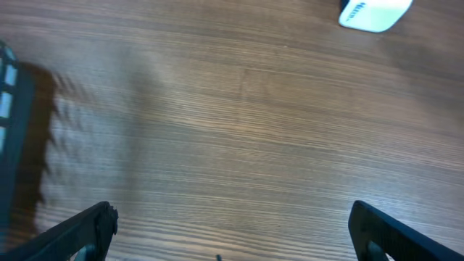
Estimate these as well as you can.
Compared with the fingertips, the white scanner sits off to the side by 21.3cm right.
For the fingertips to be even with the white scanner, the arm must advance 32.7cm.
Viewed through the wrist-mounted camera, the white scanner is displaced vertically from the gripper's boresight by 7.4cm up.
